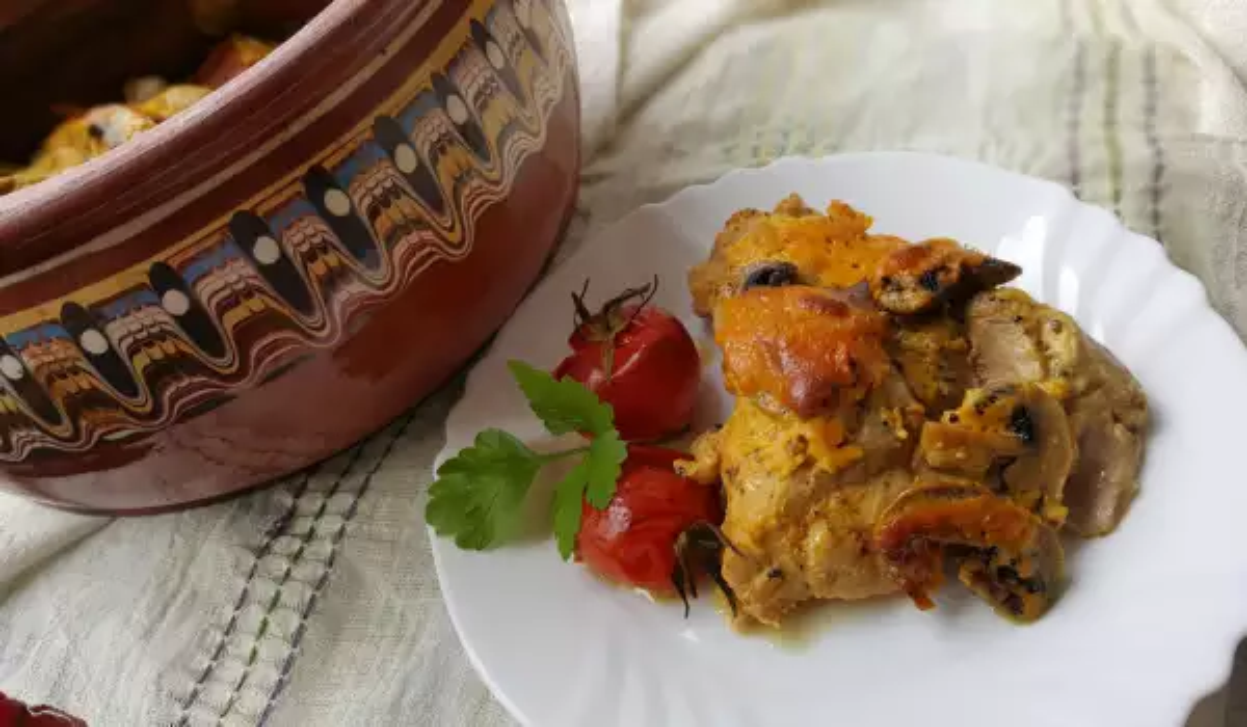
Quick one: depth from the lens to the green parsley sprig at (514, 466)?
Roughly 42.9 cm.
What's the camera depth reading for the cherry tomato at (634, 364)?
Roughly 43.6 cm.
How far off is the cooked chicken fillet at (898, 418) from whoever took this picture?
Roughly 39.8 cm.
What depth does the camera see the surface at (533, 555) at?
Roughly 42.7 cm.
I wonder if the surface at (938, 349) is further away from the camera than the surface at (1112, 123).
No.
